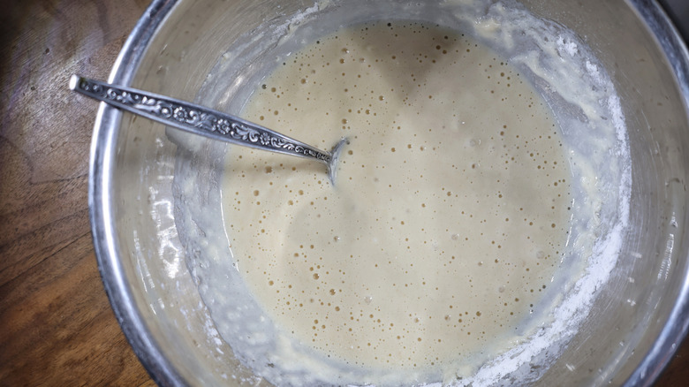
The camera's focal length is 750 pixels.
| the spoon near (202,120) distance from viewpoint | 0.315 meters. |
